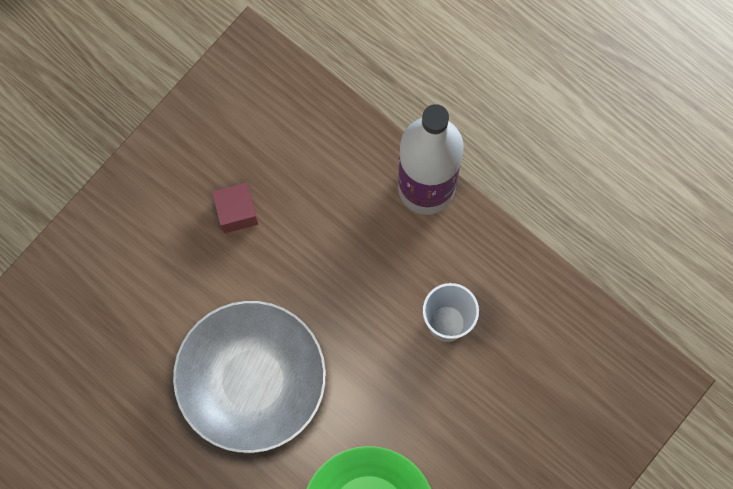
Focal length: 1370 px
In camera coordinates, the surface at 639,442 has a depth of 1.8 m.
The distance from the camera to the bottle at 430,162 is 1.6 m.
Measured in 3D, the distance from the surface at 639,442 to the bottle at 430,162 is 0.5 m.
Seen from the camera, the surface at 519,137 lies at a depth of 2.6 m.
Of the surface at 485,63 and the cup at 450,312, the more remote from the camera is the surface at 485,63.
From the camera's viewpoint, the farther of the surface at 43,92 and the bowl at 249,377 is the surface at 43,92.
